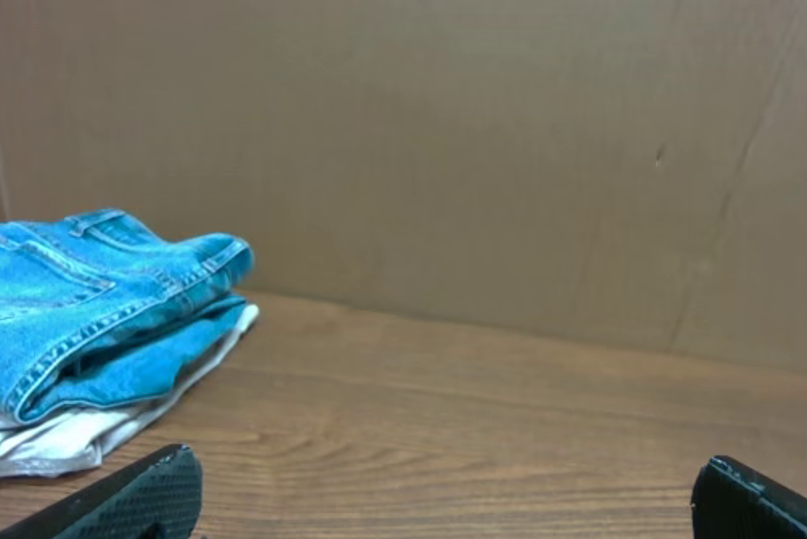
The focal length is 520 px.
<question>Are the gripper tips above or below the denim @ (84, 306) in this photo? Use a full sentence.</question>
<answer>In the photo, the gripper tips are below the denim @ (84, 306).</answer>
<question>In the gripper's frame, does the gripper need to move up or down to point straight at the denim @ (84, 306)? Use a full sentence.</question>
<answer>To aim directly at the denim @ (84, 306), the end effector must shift, in its own frame, down.</answer>
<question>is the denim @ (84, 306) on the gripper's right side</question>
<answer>No.</answer>
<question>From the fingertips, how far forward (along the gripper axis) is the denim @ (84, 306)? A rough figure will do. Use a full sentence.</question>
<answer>The forward distance from the fingertips along the gripper's axis to the denim @ (84, 306) is 10 in.</answer>
